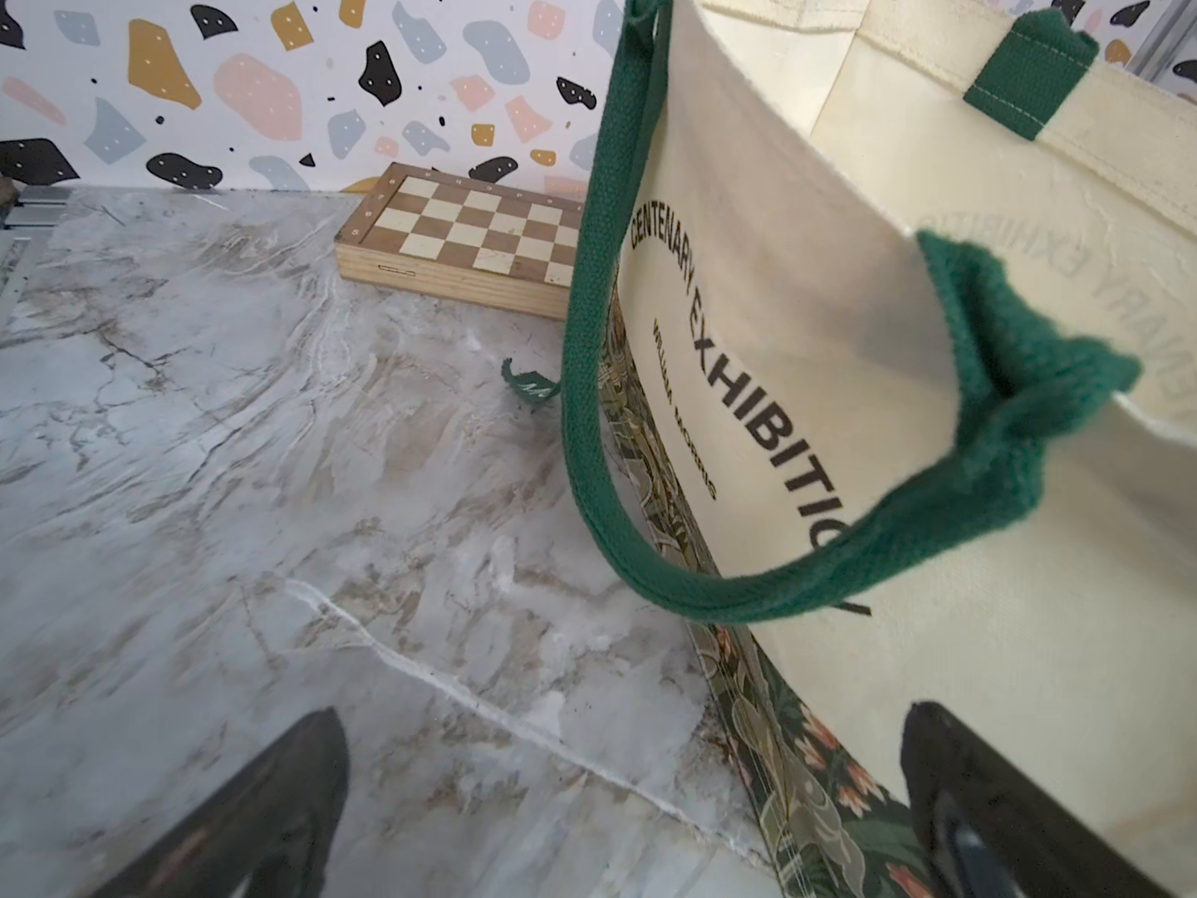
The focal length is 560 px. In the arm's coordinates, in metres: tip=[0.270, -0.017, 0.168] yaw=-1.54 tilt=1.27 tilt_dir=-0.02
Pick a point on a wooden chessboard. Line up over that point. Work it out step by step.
Wooden chessboard: pixel (440, 235)
Where the gripper would land: (556, 896)
Offset right in the picture ≈ -0.118 m
Offset up in the picture ≈ 0.348 m
Picture right, in the arm's axes = (cos(yaw), sin(yaw)) = (cos(-1.54), sin(-1.54)) = (0.031, -1.000)
Picture up, in the arm's axes = (-sin(yaw), cos(yaw)) = (1.000, 0.031)
Move = offset right × picture right + offset up × picture up = -0.118 × (0.031, -1.000) + 0.348 × (1.000, 0.031) = (0.344, 0.129) m
Goal = tip + move = (0.270, -0.017) + (0.344, 0.129) = (0.614, 0.112) m
Distance to move = √(0.344² + 0.129²) = 0.367 m
Lined up already (within 0.02 m)? 0.367 ≥ 0.02, so no
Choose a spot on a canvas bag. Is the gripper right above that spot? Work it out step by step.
Canvas bag: pixel (1182, 640)
Where the gripper would land: (556, 896)
Offset right in the picture ≈ 0.089 m
Offset up in the picture ≈ 0.009 m
Picture right, in the arm's axes = (cos(yaw), sin(yaw)) = (cos(-1.54), sin(-1.54)) = (0.031, -1.000)
Picture up, in the arm's axes = (-sin(yaw), cos(yaw)) = (1.000, 0.031)
Move = offset right × picture right + offset up × picture up = 0.089 × (0.031, -1.000) + 0.009 × (1.000, 0.031) = (0.012, -0.089) m
Goal = tip + move = (0.270, -0.017) + (0.012, -0.089) = (0.282, -0.106) m
Distance to move = √(0.012² + (-0.089)²) = 0.090 m
Lined up (within 0.02 m)? 0.090 ≥ 0.02, so no
